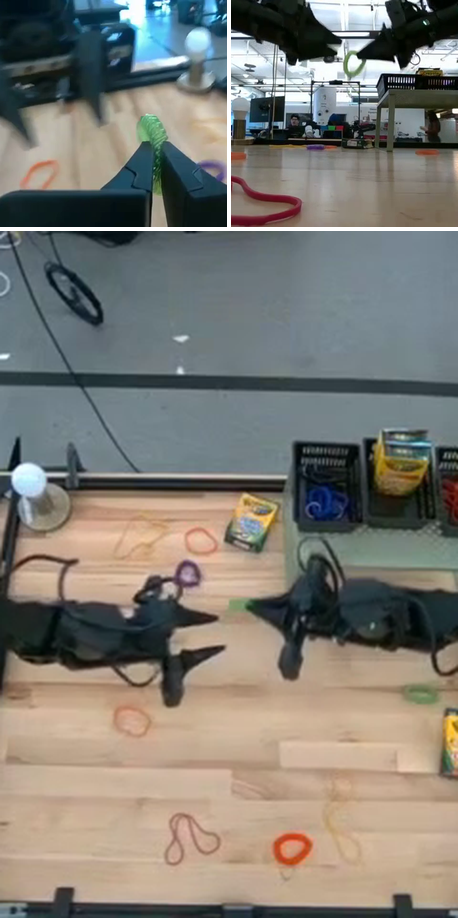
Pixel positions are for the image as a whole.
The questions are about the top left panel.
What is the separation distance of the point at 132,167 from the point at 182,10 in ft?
15.489

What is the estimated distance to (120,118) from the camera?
46.9cm

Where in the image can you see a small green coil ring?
(152, 133)

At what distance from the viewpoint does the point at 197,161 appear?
1.114ft

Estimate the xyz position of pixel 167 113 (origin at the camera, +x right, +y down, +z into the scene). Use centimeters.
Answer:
(12.7, 0.1, 46.4)

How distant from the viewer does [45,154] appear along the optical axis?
1.315ft

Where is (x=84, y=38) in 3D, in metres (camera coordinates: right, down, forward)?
(-0.023, -0.061, 0.171)

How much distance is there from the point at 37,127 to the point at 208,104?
40.4cm

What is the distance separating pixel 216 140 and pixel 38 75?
0.337 m

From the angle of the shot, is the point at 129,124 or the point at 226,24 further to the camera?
the point at 226,24

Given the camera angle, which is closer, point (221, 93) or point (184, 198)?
point (184, 198)

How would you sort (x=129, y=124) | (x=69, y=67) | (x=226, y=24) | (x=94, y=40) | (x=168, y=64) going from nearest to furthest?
1. (x=94, y=40)
2. (x=69, y=67)
3. (x=129, y=124)
4. (x=168, y=64)
5. (x=226, y=24)

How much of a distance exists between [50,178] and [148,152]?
0.302m

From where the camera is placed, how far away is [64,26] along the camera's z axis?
18.4cm

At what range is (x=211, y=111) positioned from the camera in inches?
17.90

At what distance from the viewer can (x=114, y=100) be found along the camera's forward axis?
537 mm

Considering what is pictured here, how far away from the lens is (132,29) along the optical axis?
0.195 metres

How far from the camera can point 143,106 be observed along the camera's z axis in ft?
1.645
